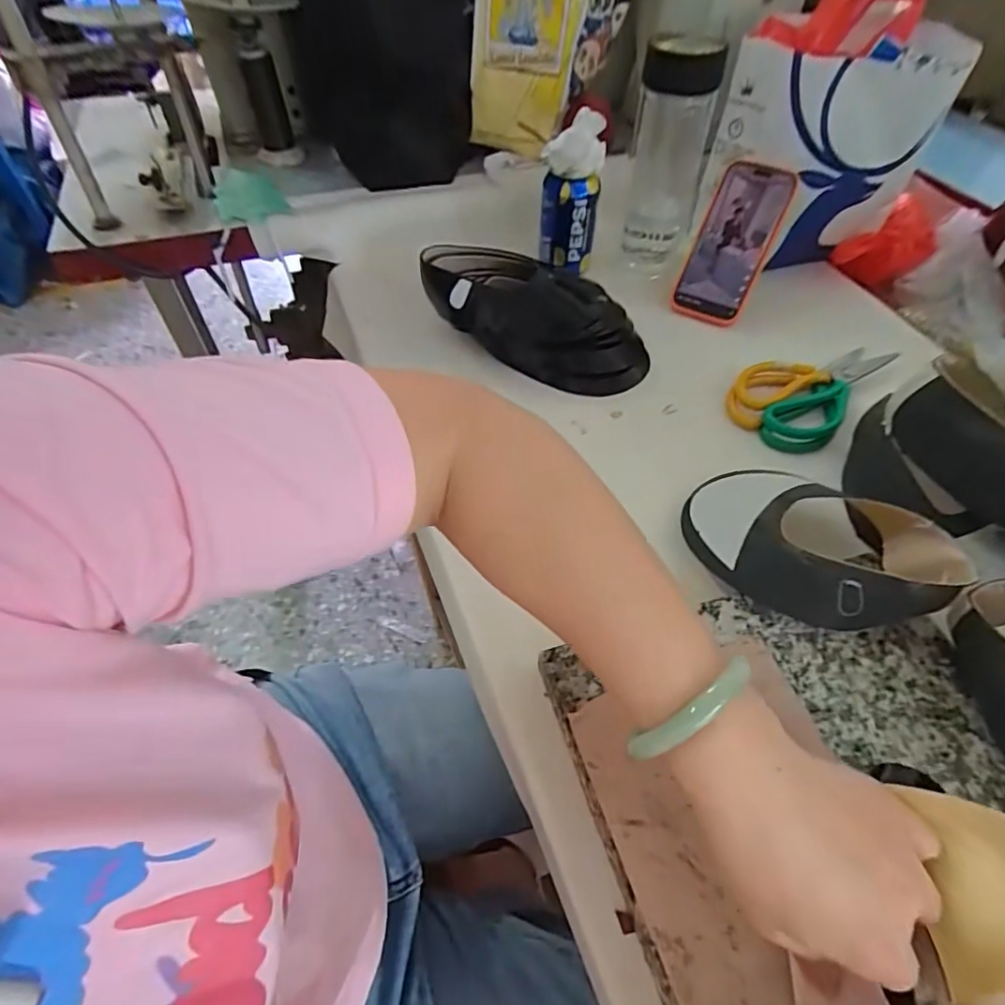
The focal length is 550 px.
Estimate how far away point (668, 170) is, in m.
0.572
